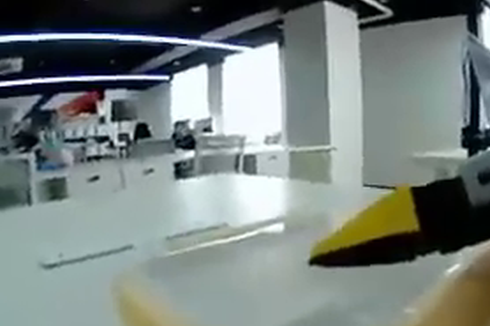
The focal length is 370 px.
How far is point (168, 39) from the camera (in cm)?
513.6
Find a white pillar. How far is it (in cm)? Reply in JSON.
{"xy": [323, 96], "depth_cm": 451.7}
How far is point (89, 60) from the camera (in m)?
5.398
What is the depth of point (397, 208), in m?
0.144
